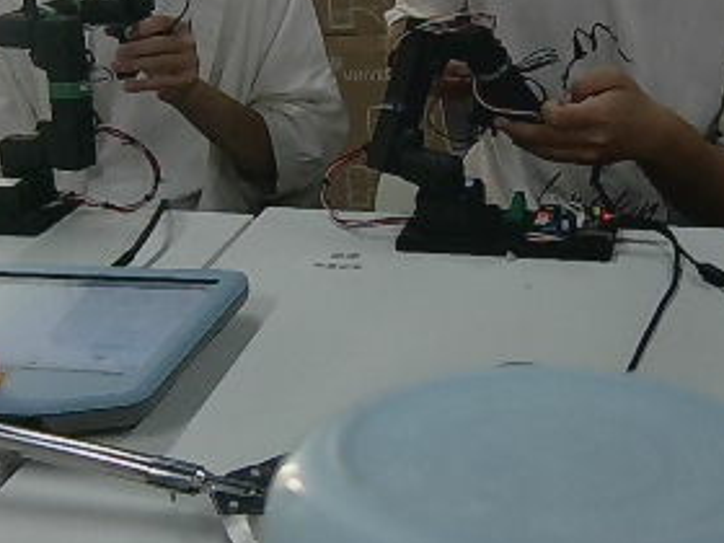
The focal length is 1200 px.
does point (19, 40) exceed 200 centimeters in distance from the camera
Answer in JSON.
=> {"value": false}
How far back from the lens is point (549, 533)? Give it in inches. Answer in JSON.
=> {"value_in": 4.2}
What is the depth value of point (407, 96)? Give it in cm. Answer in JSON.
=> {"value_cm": 113.5}
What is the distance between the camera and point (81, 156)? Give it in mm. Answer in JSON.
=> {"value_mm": 1203}
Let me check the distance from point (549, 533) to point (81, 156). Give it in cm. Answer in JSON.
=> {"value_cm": 114.3}
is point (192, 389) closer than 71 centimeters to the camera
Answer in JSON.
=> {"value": false}
